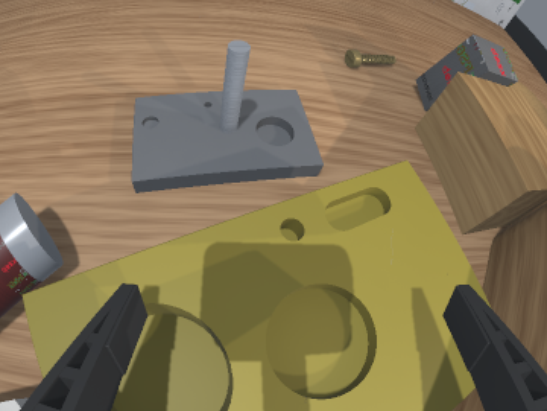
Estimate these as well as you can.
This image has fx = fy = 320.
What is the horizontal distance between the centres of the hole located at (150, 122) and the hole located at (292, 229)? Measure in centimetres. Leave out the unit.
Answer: 12.5
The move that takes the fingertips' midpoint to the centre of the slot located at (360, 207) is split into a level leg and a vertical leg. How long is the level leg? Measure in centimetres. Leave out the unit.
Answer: 5.9
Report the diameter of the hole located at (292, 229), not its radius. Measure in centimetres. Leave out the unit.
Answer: 1.0
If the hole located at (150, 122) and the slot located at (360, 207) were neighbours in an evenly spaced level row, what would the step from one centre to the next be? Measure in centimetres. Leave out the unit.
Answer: 13.9
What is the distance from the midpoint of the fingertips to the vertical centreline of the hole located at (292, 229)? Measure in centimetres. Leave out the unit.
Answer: 3.5
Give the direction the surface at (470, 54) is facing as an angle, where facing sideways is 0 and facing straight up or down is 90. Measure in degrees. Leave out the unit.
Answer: 0
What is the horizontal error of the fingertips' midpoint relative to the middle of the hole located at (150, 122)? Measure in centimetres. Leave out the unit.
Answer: 15.0
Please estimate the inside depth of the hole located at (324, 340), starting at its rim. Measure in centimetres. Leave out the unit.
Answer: 0.7
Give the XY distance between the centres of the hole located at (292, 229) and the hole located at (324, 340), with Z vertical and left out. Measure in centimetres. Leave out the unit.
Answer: 4.4
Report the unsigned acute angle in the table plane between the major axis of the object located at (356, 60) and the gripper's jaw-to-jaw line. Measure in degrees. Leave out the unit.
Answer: 22
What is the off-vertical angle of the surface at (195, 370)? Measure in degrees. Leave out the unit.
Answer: 90
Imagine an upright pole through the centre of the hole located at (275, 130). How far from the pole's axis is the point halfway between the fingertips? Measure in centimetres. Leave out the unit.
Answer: 13.2
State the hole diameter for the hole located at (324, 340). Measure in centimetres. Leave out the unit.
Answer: 4.3
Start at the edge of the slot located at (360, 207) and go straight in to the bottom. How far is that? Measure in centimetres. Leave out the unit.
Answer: 0.7
